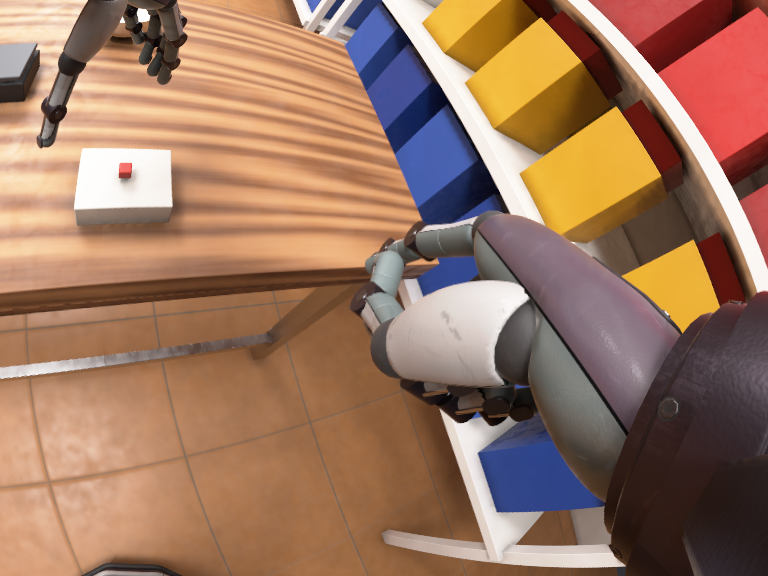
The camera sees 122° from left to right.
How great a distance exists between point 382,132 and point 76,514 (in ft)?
4.47

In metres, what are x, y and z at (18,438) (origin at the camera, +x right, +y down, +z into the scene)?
(-1.086, 0.447, 0.603)

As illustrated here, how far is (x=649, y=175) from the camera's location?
0.56m

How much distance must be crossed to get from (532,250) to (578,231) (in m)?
0.80

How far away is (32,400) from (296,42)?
1.26m

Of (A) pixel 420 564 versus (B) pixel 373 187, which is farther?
(A) pixel 420 564

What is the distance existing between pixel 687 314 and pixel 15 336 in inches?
69.52

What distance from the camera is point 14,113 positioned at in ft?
0.86

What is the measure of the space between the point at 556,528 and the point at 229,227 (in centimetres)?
258.8

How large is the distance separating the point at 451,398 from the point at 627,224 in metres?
1.99

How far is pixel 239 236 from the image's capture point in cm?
43.9

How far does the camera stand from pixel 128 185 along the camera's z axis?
0.33 metres

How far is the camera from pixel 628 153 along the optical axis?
1.929 ft

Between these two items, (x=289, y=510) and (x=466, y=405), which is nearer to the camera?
(x=466, y=405)

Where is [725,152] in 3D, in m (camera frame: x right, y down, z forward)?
(0.632, -0.251, 0.418)

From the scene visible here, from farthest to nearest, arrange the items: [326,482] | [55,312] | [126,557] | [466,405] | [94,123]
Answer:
[326,482] → [55,312] → [126,557] → [94,123] → [466,405]

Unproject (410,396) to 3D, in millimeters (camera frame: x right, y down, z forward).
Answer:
(121, 496, 1594)

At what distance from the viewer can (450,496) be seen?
148.6 centimetres

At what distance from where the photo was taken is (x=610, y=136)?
0.61 metres

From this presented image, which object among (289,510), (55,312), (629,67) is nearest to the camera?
(629,67)

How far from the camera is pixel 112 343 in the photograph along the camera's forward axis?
92.7 centimetres

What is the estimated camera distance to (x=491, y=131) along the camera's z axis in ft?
2.65

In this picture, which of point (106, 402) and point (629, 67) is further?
point (106, 402)
